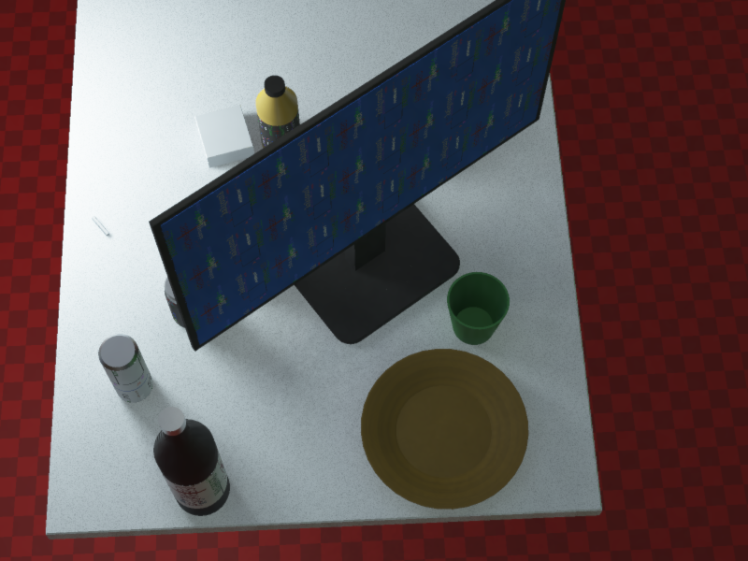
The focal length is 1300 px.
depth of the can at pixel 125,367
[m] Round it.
1.7m
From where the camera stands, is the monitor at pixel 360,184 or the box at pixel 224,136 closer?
the monitor
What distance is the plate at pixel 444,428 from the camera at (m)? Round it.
1.8m
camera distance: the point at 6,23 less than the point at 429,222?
nope
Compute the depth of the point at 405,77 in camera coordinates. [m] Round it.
1.5m
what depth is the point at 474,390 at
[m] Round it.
1.8m
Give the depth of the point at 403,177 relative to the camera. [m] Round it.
1.7m
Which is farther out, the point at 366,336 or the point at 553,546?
the point at 553,546
